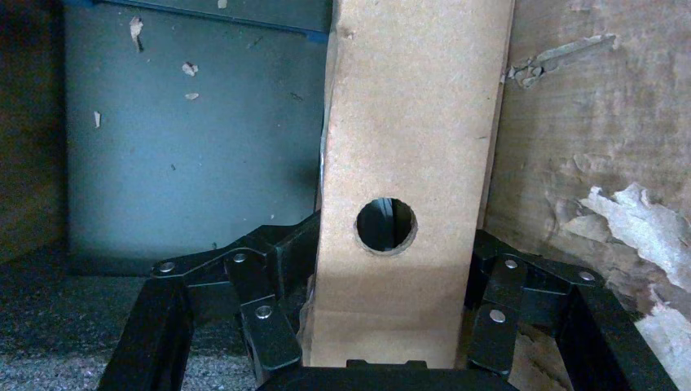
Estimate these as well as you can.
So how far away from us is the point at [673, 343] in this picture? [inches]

About 3.5 inches.

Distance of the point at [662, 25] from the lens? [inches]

It's about 3.8 inches away.

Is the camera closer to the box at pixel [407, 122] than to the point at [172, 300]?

nope

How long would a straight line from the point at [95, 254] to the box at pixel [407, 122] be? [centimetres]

24.6 centimetres

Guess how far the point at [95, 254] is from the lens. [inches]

That's 9.8 inches.

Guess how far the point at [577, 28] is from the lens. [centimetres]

About 12.3 centimetres from the camera.

